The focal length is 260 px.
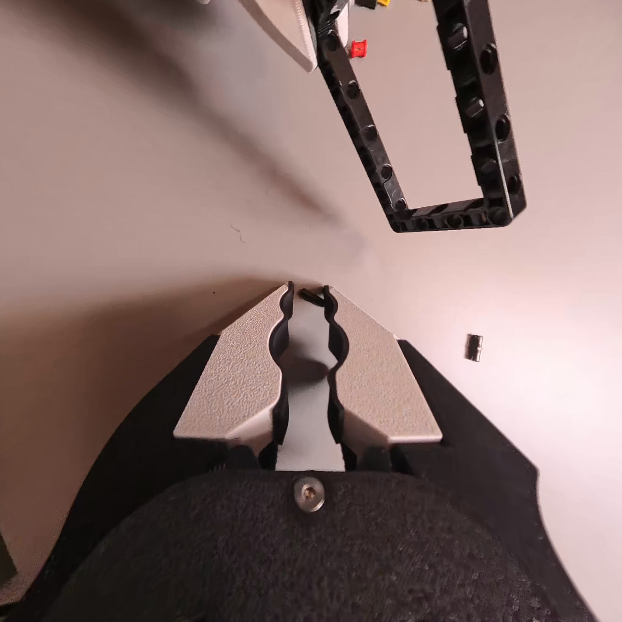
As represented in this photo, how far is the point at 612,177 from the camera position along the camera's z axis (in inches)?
6.45

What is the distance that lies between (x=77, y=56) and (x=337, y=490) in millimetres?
247

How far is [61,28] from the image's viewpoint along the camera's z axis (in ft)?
0.485

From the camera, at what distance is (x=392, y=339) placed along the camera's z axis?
0.094 metres

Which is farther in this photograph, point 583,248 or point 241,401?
point 583,248

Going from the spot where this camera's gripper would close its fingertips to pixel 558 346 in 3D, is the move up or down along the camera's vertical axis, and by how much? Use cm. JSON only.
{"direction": "down", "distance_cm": 3.7}

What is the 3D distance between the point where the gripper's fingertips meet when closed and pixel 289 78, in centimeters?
12.3

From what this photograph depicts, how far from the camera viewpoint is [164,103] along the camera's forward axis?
15.1cm

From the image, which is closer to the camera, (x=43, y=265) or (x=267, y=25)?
(x=267, y=25)

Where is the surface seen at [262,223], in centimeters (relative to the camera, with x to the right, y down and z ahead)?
(-2.9, -5.2, 15.5)

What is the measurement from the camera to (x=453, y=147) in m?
0.159

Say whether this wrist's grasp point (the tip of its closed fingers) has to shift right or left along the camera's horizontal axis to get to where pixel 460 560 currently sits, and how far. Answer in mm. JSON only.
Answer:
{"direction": "right", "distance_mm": 24}

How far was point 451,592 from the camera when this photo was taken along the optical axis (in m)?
0.039

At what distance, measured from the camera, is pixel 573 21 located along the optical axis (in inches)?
6.35

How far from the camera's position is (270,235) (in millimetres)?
155

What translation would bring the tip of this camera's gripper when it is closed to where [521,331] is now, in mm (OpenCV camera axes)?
(131, 27, 10)

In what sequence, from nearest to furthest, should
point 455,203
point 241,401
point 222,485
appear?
1. point 222,485
2. point 241,401
3. point 455,203

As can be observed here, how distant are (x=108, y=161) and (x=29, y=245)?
6.5 centimetres

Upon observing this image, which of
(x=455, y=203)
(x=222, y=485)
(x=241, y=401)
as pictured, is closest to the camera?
(x=222, y=485)

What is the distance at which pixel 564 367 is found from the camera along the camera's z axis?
0.164 meters

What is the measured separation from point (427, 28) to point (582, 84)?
0.103 metres

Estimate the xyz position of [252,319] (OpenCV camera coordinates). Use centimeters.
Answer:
(-2.3, 0.3, 10.4)

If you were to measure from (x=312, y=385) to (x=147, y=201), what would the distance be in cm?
14.5

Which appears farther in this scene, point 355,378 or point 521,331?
point 521,331

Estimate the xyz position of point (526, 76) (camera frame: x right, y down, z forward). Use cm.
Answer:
(13.3, -14.4, 16.1)

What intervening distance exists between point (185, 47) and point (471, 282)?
21.9 centimetres
